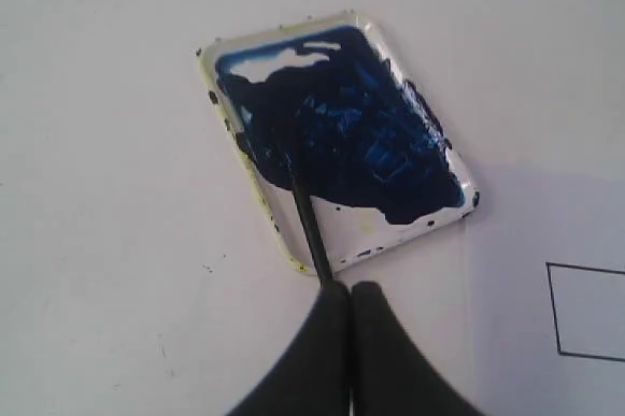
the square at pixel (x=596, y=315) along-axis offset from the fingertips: 29 centimeters
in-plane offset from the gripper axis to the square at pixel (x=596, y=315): 22 centimeters right; 20 centimeters down
